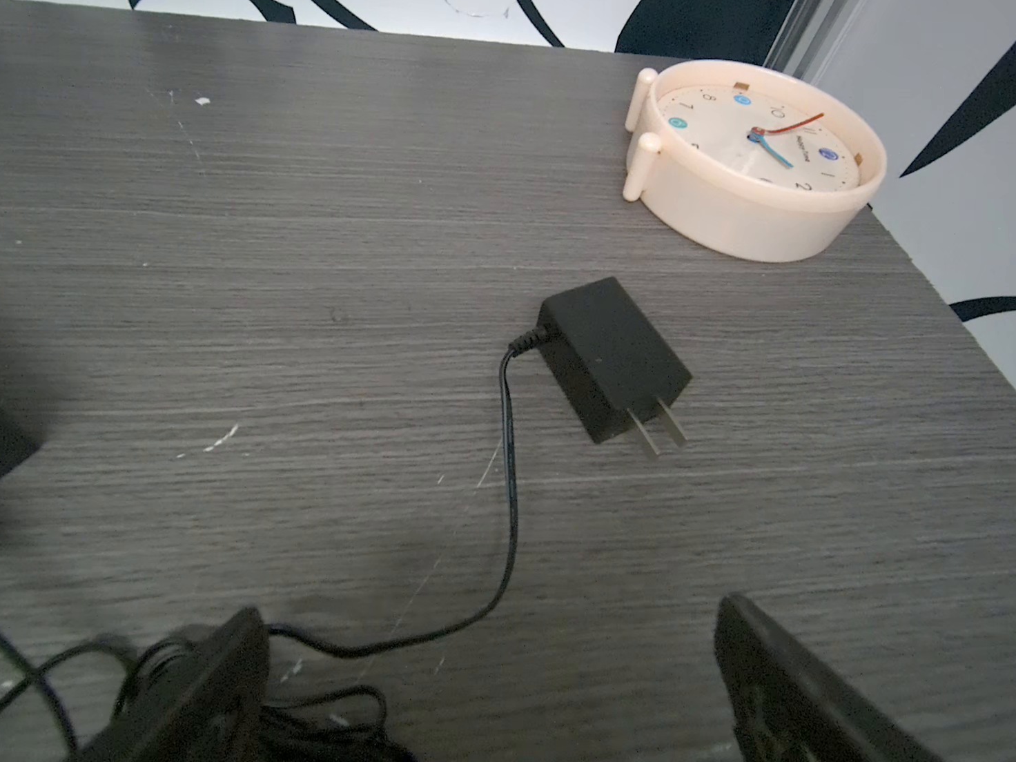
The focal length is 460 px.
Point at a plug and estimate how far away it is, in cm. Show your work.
Location: (622, 375)
Opposite edges: (568, 399), (665, 341)
Apparent size = √((665 - 568)² + (399 - 341)²) = 113 px
Real size ≈ 4.0 cm
Distance from the camera = focal length × real size / apparent size = 460 × 4.0 / 113 = 16.3 cm
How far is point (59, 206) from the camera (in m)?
0.213
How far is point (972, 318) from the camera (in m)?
0.290
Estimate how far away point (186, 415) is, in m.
0.162
